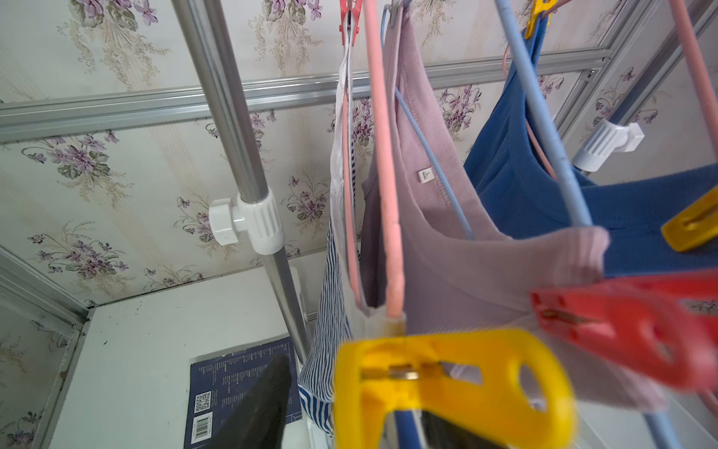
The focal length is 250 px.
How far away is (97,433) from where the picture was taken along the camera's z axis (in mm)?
406

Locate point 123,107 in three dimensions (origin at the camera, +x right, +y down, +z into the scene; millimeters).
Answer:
(-306, -141, 332)

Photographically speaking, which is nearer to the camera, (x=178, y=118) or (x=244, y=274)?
(x=178, y=118)

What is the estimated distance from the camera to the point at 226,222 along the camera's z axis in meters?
0.176

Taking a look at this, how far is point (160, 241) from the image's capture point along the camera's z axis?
1.685ft

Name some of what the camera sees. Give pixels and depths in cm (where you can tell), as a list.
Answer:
- yellow clothespin (447,381): 6.2 cm
- pink hanger (383,155)

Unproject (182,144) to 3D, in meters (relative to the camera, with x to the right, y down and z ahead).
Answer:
(-0.283, -0.118, 0.414)

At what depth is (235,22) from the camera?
0.338 meters

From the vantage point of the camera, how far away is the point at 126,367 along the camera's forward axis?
0.466 metres

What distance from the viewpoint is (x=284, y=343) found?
492 millimetres

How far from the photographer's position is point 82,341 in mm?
507

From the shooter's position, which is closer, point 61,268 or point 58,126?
point 58,126

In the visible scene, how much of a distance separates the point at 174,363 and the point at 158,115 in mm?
414

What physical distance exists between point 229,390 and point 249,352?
0.202 ft

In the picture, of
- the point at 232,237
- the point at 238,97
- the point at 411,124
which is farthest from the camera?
the point at 411,124

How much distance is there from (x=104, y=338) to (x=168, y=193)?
12.25 inches

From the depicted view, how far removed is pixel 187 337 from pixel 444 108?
2.279 ft

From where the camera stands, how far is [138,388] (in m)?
0.446
